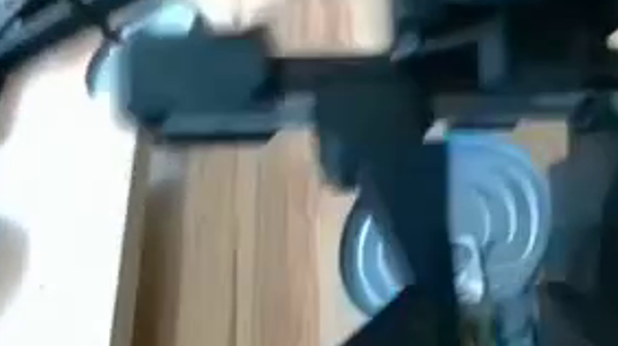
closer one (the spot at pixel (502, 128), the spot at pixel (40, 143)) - The spot at pixel (502, 128)
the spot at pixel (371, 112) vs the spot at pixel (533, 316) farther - The spot at pixel (533, 316)
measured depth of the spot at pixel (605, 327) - 8.2 cm
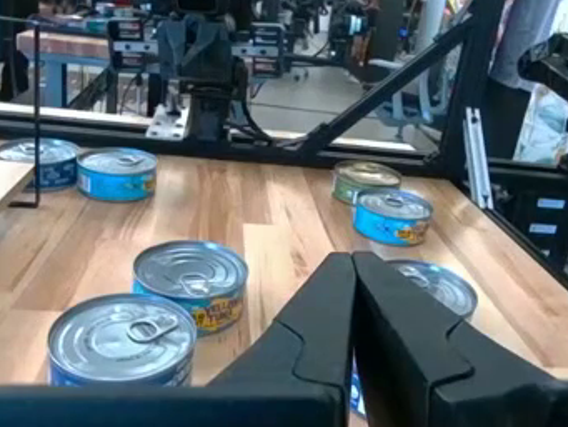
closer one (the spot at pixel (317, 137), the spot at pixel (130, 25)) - The spot at pixel (130, 25)
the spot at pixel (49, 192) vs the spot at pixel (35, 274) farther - The spot at pixel (49, 192)
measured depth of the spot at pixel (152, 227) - 53.6 cm
